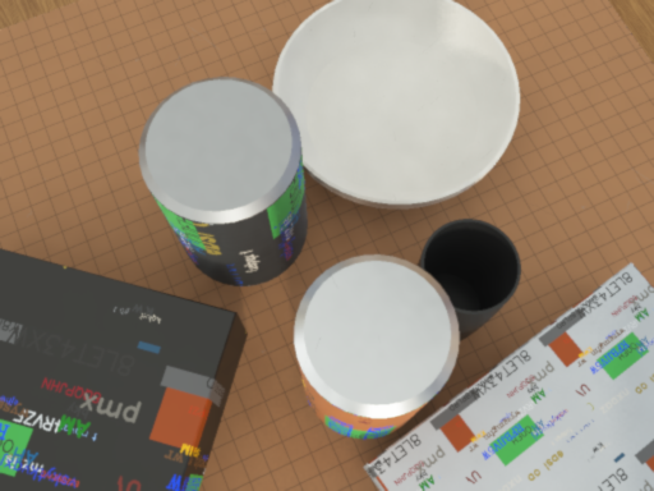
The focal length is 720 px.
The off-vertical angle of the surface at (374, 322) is 90 degrees.
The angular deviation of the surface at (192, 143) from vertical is 90 degrees.
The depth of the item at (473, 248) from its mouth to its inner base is 3.1 inches.
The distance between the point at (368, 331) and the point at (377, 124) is 7.8 inches.
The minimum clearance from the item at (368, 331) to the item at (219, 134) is 1.6 inches.
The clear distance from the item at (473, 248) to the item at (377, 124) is 1.3 inches.
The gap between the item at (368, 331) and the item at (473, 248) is 0.2 inches.
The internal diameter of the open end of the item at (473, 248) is 1.7 inches.
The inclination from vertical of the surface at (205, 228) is 1 degree.
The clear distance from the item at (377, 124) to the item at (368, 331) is 2.4 inches.
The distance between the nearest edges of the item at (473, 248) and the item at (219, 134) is 2.6 inches.
